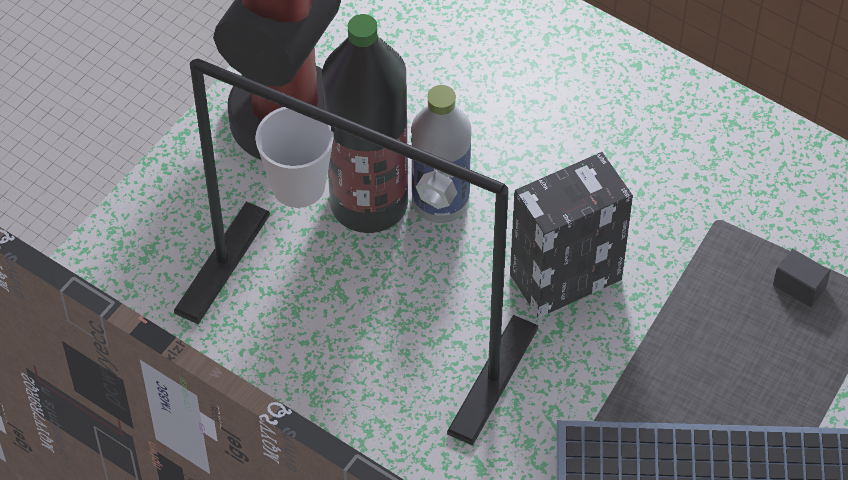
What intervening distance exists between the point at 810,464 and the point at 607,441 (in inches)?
8.28

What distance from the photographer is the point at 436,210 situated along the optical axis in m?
2.555

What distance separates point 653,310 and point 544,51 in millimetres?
373

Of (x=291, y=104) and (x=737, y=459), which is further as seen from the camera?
(x=737, y=459)

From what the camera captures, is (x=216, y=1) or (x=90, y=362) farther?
(x=216, y=1)

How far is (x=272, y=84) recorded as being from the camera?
8.218 feet

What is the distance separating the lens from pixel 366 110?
237.9cm

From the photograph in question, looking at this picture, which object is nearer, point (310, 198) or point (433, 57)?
point (310, 198)

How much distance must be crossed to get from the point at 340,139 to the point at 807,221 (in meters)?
0.540

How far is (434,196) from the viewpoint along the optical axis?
86.98 inches

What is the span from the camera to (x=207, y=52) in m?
3.523

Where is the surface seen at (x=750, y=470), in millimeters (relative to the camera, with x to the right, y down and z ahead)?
(337, 238, 2387)

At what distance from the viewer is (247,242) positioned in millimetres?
2548

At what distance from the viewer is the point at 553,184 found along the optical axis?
2403mm

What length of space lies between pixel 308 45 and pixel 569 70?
1.195 ft

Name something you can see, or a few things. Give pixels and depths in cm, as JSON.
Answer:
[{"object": "cup", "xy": [295, 156], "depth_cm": 228.7}]

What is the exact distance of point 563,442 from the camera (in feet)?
7.892

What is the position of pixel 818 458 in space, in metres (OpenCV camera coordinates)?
(0.408, 0.226, 2.391)
